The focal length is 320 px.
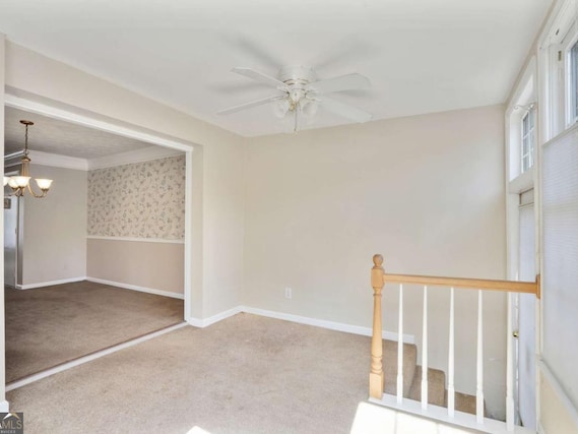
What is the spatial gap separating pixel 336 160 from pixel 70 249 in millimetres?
5303

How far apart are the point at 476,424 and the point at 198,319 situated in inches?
109

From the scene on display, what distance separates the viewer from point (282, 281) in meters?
4.02

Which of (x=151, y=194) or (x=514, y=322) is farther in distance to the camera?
(x=151, y=194)

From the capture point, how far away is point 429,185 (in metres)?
3.26

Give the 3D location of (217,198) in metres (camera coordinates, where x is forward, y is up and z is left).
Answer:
(3.89, 0.22, 0.87)

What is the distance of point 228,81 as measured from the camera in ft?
8.51

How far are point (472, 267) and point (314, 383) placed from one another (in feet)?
6.04

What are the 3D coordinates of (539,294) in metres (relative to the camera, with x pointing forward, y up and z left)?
(1.88, -0.44, -1.44)

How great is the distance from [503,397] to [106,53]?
4280 millimetres

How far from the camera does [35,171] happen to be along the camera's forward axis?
5.43m

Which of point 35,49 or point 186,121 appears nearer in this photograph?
point 35,49

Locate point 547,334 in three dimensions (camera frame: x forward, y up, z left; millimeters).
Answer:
(1771, -638, -1396)

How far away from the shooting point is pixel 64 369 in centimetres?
258

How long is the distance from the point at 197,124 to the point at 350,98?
1690 mm

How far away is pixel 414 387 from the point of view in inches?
112

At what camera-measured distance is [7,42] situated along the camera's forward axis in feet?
6.63

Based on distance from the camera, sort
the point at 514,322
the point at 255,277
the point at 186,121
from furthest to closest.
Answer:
the point at 255,277, the point at 186,121, the point at 514,322

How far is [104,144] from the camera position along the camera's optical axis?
4.89 m

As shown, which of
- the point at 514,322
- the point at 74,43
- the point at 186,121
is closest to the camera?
the point at 74,43

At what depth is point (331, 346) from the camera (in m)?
3.20

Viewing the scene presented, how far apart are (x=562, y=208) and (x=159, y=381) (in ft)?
9.04
